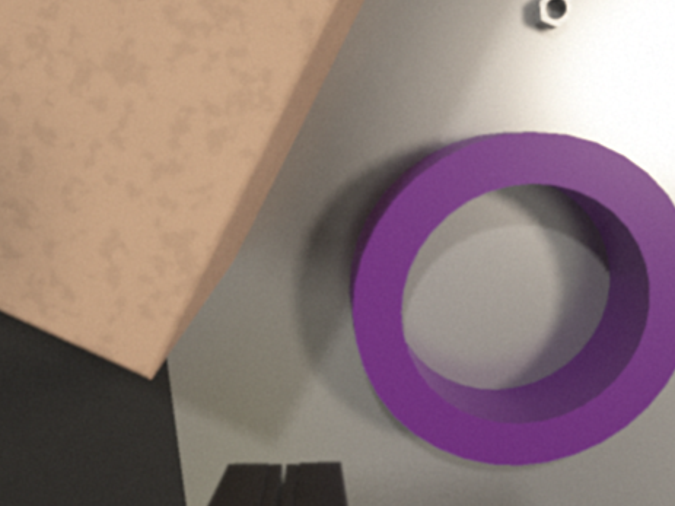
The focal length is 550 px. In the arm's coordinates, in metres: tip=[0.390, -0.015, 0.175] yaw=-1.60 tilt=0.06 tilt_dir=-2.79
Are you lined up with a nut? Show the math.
Nut: pixel (563, 5)
Spot straight below the gripper: (302, 321)
Gap right in the image: about 0.084 m
Gap up in the image: about 0.101 m
Image right, in the arm's axes = (cos(yaw), sin(yaw)) = (cos(-1.60), sin(-1.60)) = (-0.029, -1.000)
Image up, in the arm's axes = (-sin(yaw), cos(yaw)) = (1.000, -0.029)
Move = gap right * image right + gap up * image up = 0.084 * (-0.029, -1.000) + 0.101 * (1.000, -0.029) = (0.099, -0.087) m
New position = tip + move = (0.390, -0.015) + (0.099, -0.087) = (0.489, -0.102) m
Distance to move = sqrt(0.099^2 + (-0.087)^2) = 0.132 m
Lined up (within 0.02 m)? 0.132 >= 0.02, so no
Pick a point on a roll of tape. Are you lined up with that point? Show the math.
Roll of tape: pixel (614, 350)
Spot straight below the gripper: (302, 321)
Gap right in the image: about 0.102 m
Gap up in the image: about -0.008 m
Image right, in the arm's axes = (cos(yaw), sin(yaw)) = (cos(-1.60), sin(-1.60)) = (-0.029, -1.000)
Image up, in the arm's axes = (-sin(yaw), cos(yaw)) = (1.000, -0.029)
Move = gap right * image right + gap up * image up = 0.102 * (-0.029, -1.000) + (-0.008) * (1.000, -0.029) = (-0.011, -0.102) m
New position = tip + move = (0.390, -0.015) + (-0.011, -0.102) = (0.379, -0.117) m
Distance to move = sqrt((-0.011)^2 + (-0.102)^2) = 0.103 m
Lined up (within 0.02 m)? 0.103 >= 0.02, so no
